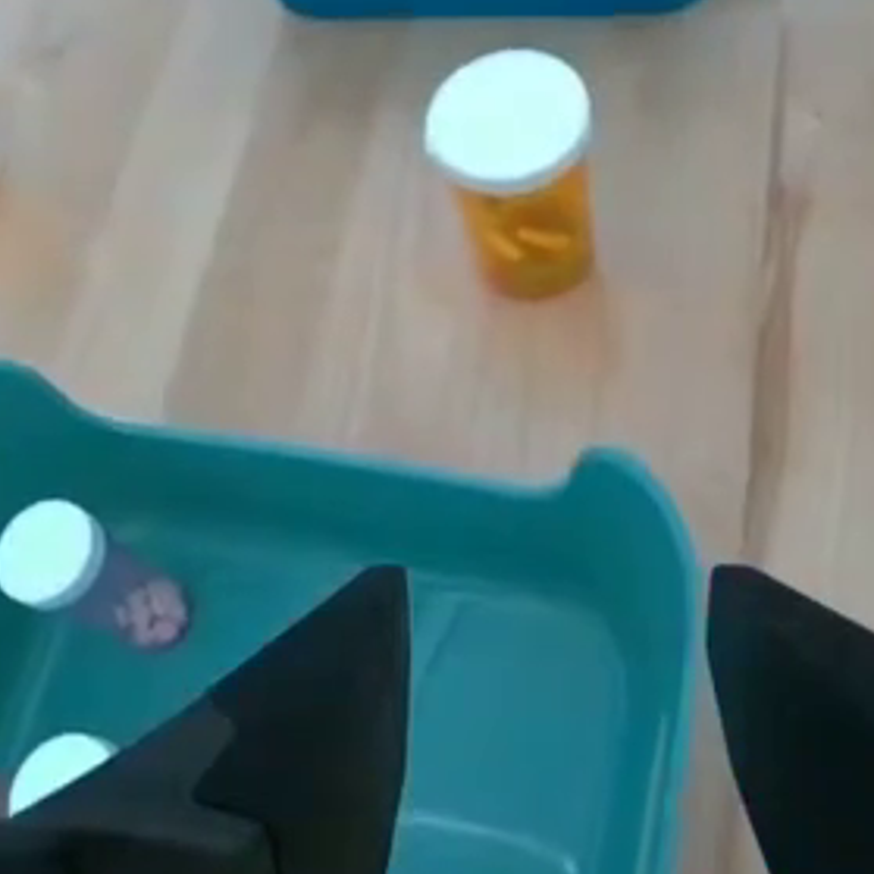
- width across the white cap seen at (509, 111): 44 mm
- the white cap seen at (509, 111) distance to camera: 273 mm
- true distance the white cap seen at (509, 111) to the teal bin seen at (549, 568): 123 mm
